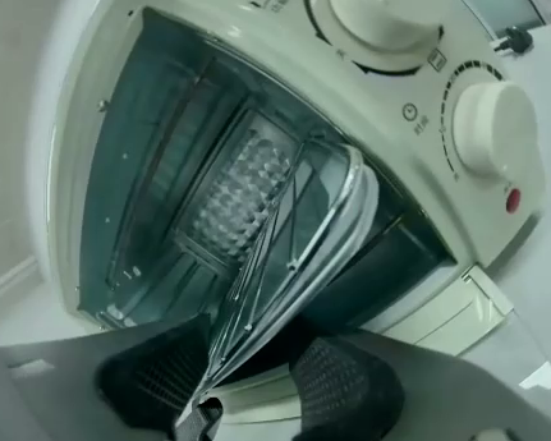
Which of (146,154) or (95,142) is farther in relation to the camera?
(146,154)

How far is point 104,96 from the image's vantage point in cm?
6.7

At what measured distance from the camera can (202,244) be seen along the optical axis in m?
0.383

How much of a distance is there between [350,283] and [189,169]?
0.259 m

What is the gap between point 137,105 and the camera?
9.3cm

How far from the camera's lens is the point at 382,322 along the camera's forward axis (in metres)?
0.110

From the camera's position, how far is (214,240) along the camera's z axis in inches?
14.89

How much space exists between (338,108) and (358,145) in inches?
0.78

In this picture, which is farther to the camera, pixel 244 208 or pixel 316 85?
pixel 244 208

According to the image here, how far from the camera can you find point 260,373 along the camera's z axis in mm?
162

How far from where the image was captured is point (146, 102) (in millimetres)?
98

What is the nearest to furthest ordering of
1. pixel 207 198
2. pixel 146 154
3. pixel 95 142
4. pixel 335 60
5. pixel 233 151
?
pixel 335 60, pixel 95 142, pixel 146 154, pixel 233 151, pixel 207 198

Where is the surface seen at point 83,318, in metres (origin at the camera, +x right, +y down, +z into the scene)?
(-0.244, 0.130, 0.161)

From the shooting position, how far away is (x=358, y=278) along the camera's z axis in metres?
0.161

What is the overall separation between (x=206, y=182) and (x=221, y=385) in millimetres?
308

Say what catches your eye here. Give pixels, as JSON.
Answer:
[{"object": "wire rack", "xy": [280, 237]}]

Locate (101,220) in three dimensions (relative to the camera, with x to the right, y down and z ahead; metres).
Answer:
(-0.152, 0.000, 0.130)

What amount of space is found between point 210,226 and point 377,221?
0.305 meters
